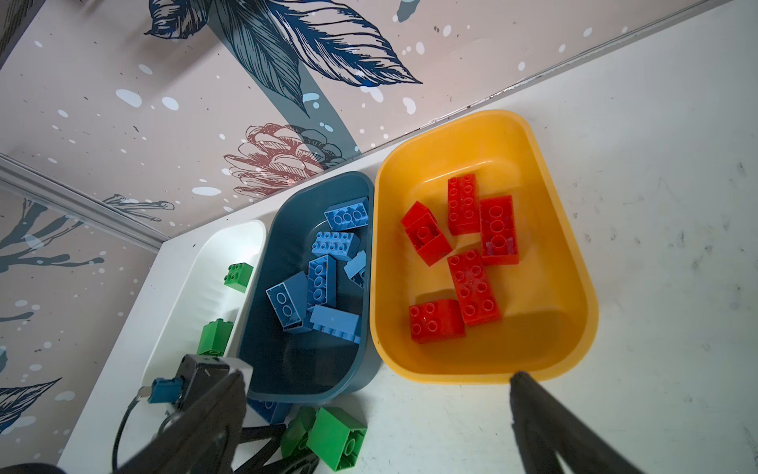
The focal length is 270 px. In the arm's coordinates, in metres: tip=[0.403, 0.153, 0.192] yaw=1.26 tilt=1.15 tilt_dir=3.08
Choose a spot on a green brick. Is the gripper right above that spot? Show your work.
Green brick: at (241, 270)
Where the gripper would land: (477, 413)
Error right in the picture ≈ -0.298 m
Error up in the picture ≈ 0.177 m
Picture right, in the arm's axes = (cos(yaw), sin(yaw)) = (cos(1.26), sin(1.26)) = (0.306, 0.952)
Picture up, in the arm's axes = (-sin(yaw), cos(yaw)) = (-0.952, 0.306)
Move = error right * picture right + error up * picture up = -0.298 * (0.306, 0.952) + 0.177 * (-0.952, 0.306) = (-0.260, -0.230) m
New position = tip + move = (0.403, 0.153) + (-0.260, -0.230) = (0.143, -0.077) m
Distance to move = sqrt((-0.260)^2 + (-0.230)^2) = 0.347 m
Lined up (within 0.02 m)? 0.347 >= 0.02, so no
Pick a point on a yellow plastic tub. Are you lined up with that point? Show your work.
Yellow plastic tub: at (541, 339)
Where the gripper would land: (477, 413)
Error right in the picture ≈ 0.063 m
Error up in the picture ≈ 0.046 m
Picture right, in the arm's axes = (cos(yaw), sin(yaw)) = (cos(1.26), sin(1.26)) = (0.306, 0.952)
Picture up, in the arm's axes = (-sin(yaw), cos(yaw)) = (-0.952, 0.306)
Move = error right * picture right + error up * picture up = 0.063 * (0.306, 0.952) + 0.046 * (-0.952, 0.306) = (-0.025, 0.074) m
New position = tip + move = (0.403, 0.153) + (-0.025, 0.074) = (0.378, 0.227) m
Distance to move = sqrt((-0.025)^2 + 0.074^2) = 0.078 m
Lined up (within 0.02 m)? 0.078 >= 0.02, so no
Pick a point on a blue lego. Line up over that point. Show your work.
Blue lego: at (333, 321)
Where the gripper would land: (477, 413)
Error right in the picture ≈ -0.128 m
Error up in the picture ≈ 0.082 m
Picture right, in the arm's axes = (cos(yaw), sin(yaw)) = (cos(1.26), sin(1.26)) = (0.306, 0.952)
Picture up, in the arm's axes = (-sin(yaw), cos(yaw)) = (-0.952, 0.306)
Move = error right * picture right + error up * picture up = -0.128 * (0.306, 0.952) + 0.082 * (-0.952, 0.306) = (-0.117, -0.097) m
New position = tip + move = (0.403, 0.153) + (-0.117, -0.097) = (0.286, 0.056) m
Distance to move = sqrt((-0.117)^2 + (-0.097)^2) = 0.152 m
Lined up to begin with (within 0.02 m)? 0.152 >= 0.02, so no
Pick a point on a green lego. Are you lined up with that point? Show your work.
Green lego: at (338, 431)
Where the gripper would land: (477, 413)
Error right in the picture ≈ -0.117 m
Error up in the picture ≈ -0.010 m
Picture right, in the arm's axes = (cos(yaw), sin(yaw)) = (cos(1.26), sin(1.26)) = (0.306, 0.952)
Picture up, in the arm's axes = (-sin(yaw), cos(yaw)) = (-0.952, 0.306)
Move = error right * picture right + error up * picture up = -0.117 * (0.306, 0.952) + (-0.010) * (-0.952, 0.306) = (-0.026, -0.114) m
New position = tip + move = (0.403, 0.153) + (-0.026, -0.114) = (0.377, 0.039) m
Distance to move = sqrt((-0.026)^2 + (-0.114)^2) = 0.117 m
Lined up (within 0.02 m)? 0.117 >= 0.02, so no
